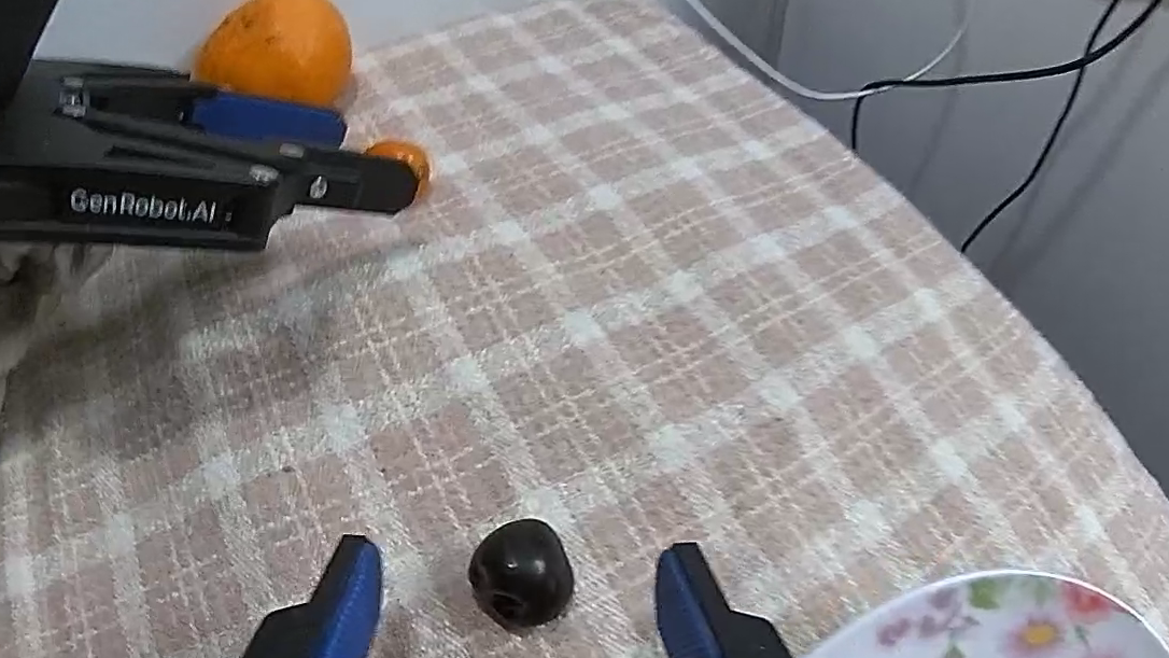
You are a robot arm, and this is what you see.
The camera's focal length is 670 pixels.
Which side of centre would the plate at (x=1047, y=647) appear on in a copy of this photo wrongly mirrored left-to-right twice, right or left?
Right
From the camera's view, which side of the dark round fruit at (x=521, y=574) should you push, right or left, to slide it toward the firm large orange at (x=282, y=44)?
Right
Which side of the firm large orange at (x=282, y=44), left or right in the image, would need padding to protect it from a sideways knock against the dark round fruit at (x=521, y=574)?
Right
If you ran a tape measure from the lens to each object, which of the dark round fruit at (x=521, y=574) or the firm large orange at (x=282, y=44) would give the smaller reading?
The dark round fruit
